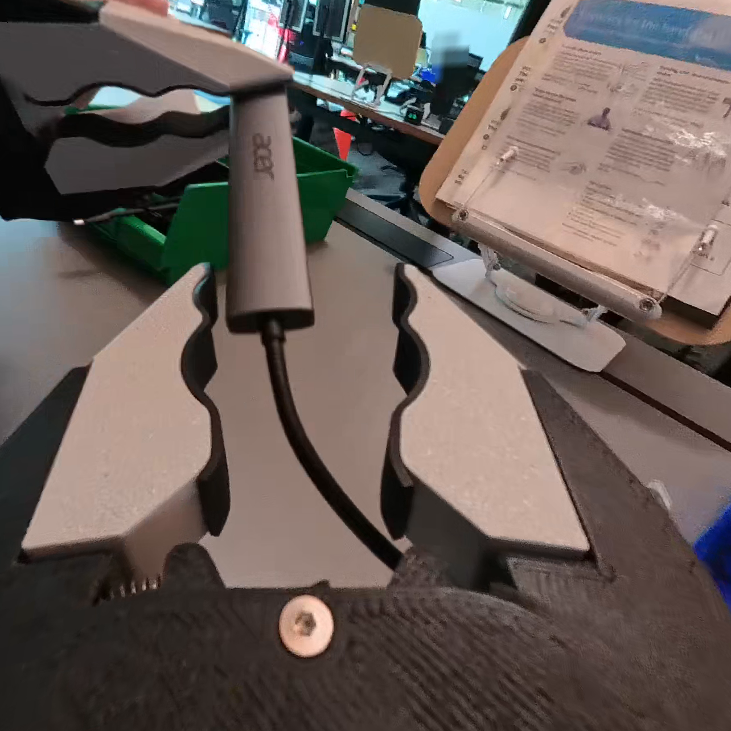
I need to know which is nearer the camera, the point at column 283, row 114 or the point at column 147, row 454. -> The point at column 147, row 454.
Depth check: which is nearer the camera, the point at column 199, row 187 or the point at column 78, row 429? -> The point at column 78, row 429.
Am I right that the point at column 243, row 271 is closer to the camera than the point at column 35, row 500, or not? Yes or no? -> No.
